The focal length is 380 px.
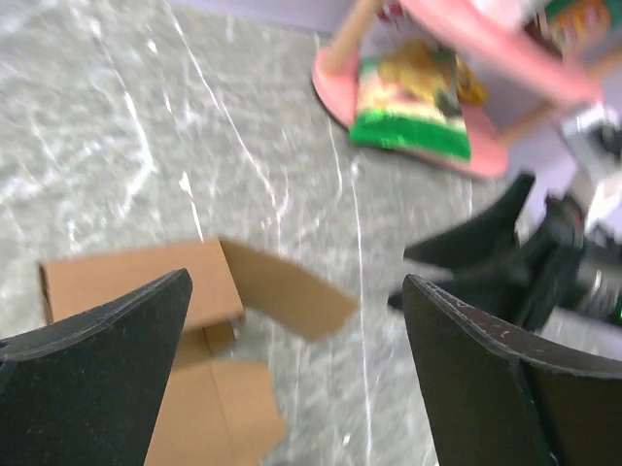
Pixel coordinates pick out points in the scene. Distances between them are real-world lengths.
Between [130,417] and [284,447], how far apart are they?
25.8cm

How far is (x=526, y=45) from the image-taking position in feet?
1.59

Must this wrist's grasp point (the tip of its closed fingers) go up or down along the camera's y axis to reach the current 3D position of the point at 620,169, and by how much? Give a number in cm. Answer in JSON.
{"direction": "up", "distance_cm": 5.7}

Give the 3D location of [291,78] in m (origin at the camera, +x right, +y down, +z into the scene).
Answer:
(-0.027, -0.228, 0.549)

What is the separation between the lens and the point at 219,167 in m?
0.42

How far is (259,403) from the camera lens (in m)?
0.33

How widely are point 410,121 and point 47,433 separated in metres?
0.49

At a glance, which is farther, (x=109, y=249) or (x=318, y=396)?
(x=318, y=396)

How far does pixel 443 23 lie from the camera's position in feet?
1.31

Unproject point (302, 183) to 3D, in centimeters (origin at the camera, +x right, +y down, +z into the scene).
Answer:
(-0.8, -6.3, 46.7)

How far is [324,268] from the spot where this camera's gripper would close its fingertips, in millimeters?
277

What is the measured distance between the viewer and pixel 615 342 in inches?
24.85

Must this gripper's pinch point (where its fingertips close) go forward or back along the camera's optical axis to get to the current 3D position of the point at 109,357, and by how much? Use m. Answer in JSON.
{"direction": "back", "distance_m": 0.058}

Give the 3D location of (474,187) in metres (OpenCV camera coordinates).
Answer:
(0.280, -0.081, 0.643)

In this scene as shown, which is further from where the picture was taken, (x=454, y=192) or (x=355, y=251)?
(x=454, y=192)

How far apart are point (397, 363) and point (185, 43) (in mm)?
468

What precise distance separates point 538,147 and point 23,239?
781 millimetres

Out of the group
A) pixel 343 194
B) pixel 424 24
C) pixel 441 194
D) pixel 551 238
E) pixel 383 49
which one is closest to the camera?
pixel 551 238

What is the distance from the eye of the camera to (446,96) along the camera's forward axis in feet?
1.65

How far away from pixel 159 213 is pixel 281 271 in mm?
149

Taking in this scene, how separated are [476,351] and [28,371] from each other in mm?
87

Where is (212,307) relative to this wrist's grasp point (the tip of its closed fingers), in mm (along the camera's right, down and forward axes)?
(-56, 28, 91)

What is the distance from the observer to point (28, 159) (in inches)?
13.09

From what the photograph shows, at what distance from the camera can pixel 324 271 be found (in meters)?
0.42

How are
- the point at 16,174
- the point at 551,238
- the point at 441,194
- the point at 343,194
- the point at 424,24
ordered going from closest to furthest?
the point at 551,238 → the point at 16,174 → the point at 424,24 → the point at 343,194 → the point at 441,194

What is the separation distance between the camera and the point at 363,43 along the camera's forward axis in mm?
546
